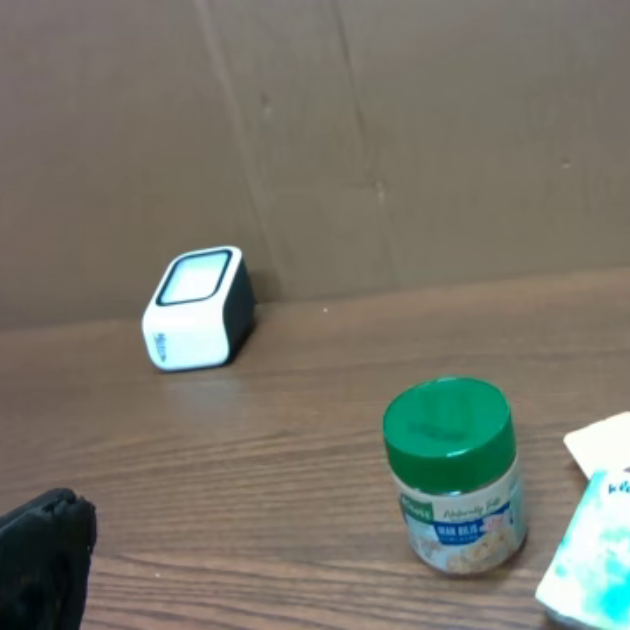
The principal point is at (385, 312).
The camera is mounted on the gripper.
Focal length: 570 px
Q: What is the position of the green-lidded jar in cm, measured from the camera along the axes x right, y up, z backward?
A: (3.1, -5.4, -28.1)
